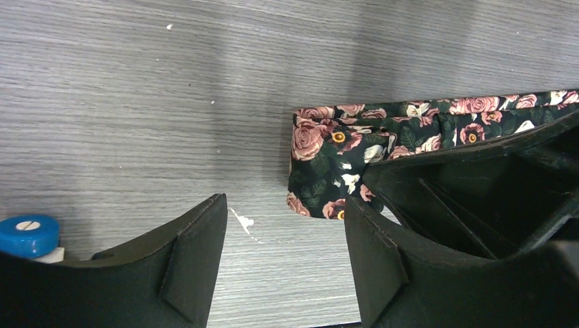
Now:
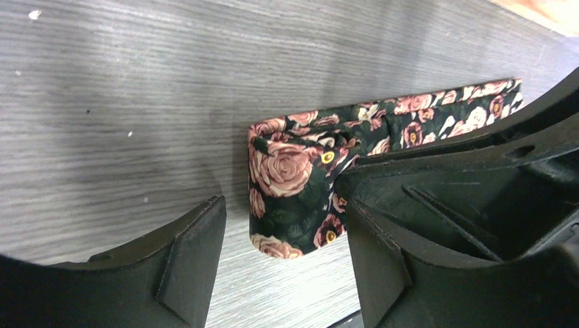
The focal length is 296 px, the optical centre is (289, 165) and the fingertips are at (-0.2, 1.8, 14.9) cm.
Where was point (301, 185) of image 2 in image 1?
[313, 153]
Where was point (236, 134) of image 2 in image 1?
[286, 111]
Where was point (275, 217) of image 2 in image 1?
[294, 176]
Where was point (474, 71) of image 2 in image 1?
[567, 72]
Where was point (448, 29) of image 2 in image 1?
[517, 27]
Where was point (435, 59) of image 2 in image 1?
[501, 59]
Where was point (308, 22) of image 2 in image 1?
[352, 25]
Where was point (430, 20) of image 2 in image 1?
[491, 20]
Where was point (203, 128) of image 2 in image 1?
[263, 103]
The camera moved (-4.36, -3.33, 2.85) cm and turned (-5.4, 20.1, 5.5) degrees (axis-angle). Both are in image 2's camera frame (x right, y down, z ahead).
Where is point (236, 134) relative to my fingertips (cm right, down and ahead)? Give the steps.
Same point in image 1: (286, 111)
Lens distortion: small
Without the rotation = (286, 111) rotated by (5.4, -20.1, -5.5) degrees = (169, 82)
Parallax in x = 169 - 236 = -67 px
Pixels from centre = 169 - 289 = -120 px
Depth = (focal length * move right - pixels from centre * move ahead) / parallax = (296 * (-4.36) - (-120) * 2.85) / (-67) = (-1290.56 - (-342)) / (-67) = -948.56 / (-67) = 14.2 cm
Right of the camera = (x - centre x) * depth / focal length = (236 - 289) * 14.2 / 296 = -2.5 cm
Down from the camera = (y - centre y) * depth / focal length = (134 - 165) * 14.2 / 296 = -1.5 cm
From the fingertips = (right, down, depth) - fingertips = (-2.5, -1.5, 14.2) - (-0.2, 1.8, 14.9) = (-2.3, -3.3, -0.7) cm
Would closing now pinch that exact spot? no
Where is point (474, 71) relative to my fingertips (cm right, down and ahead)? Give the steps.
Same point in image 1: (567, 72)
Lens distortion: small
Without the rotation = (567, 72) rotated by (5.4, -20.1, -5.5) degrees = (412, 46)
Parallax in x = 412 - 474 = -62 px
Pixels from centre = 412 - 289 = 123 px
Depth = (focal length * move right - pixels from centre * move ahead) / parallax = (296 * (-4.36) - 123 * 2.85) / (-62) = (-1290.56 - 350.55) / (-62) = -1641.11 / (-62) = 26.5 cm
Right of the camera ≈ 16.8 cm
Down from the camera ≈ -8.6 cm
From the fingertips = (right, down, depth) - fingertips = (16.8, -8.6, 26.5) - (-0.2, 1.8, 14.9) = (17.0, -10.4, 11.6) cm
Would closing now pinch that exact spot? no
